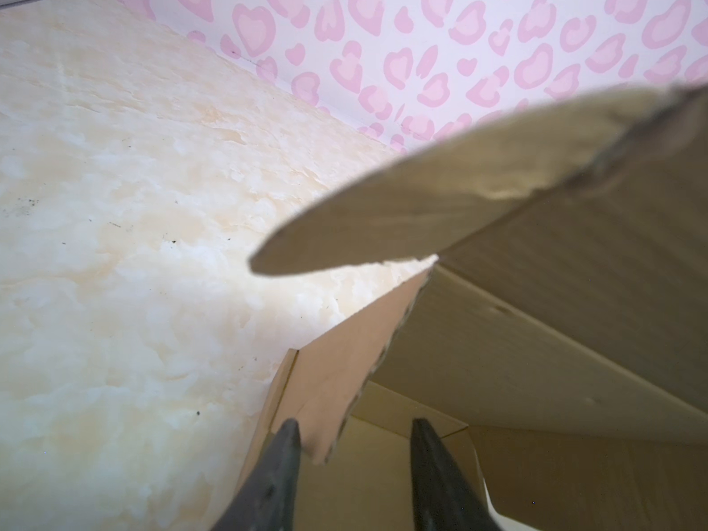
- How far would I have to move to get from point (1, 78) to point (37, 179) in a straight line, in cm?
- about 13.5 centimetres
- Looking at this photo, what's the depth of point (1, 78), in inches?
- about 11.1 inches
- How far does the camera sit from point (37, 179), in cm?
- about 24.1 centimetres
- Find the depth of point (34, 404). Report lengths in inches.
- about 6.5 inches
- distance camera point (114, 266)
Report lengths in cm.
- about 22.8 centimetres
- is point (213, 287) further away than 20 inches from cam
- no
